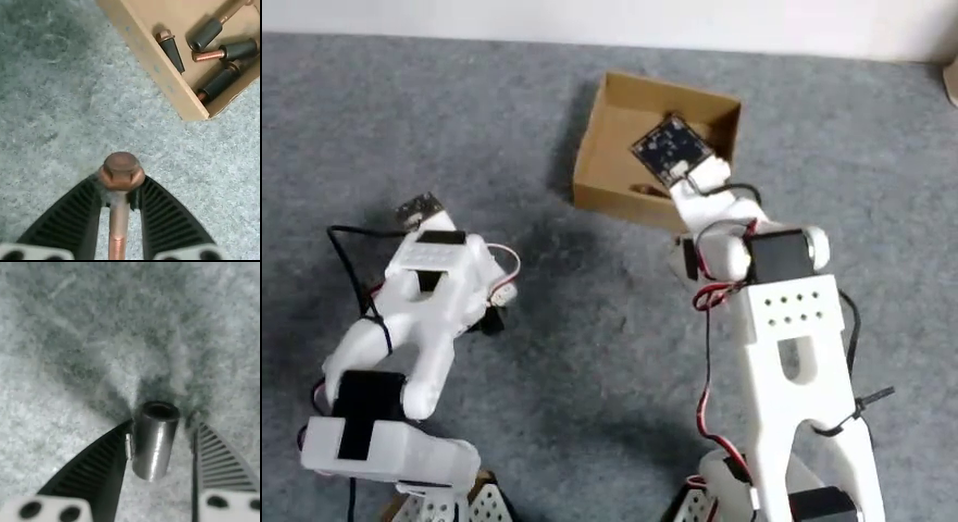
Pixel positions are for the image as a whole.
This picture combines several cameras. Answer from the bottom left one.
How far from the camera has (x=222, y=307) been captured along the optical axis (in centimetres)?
9.4

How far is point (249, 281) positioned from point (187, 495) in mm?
113

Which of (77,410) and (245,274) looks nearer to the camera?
(245,274)

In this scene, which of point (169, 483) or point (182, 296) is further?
point (169, 483)

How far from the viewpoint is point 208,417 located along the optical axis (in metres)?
0.116

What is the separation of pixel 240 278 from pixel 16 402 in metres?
0.111

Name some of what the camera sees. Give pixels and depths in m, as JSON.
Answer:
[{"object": "dark metal sleeve", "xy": [153, 440], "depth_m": 0.109}]

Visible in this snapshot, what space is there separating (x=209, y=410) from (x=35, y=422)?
86mm

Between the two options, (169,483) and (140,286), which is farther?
(169,483)

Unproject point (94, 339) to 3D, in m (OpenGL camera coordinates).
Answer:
(-0.015, 0.022, -0.104)

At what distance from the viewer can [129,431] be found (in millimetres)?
118

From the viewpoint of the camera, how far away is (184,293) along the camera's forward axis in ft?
0.306

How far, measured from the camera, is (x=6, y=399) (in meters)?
0.121

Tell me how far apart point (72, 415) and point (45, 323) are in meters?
0.044

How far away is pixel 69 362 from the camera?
0.110 m

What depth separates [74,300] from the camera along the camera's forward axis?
98 millimetres

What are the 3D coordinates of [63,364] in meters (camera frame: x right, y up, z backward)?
(-0.030, 0.012, -0.111)

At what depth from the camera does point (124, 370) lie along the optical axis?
10.9 cm
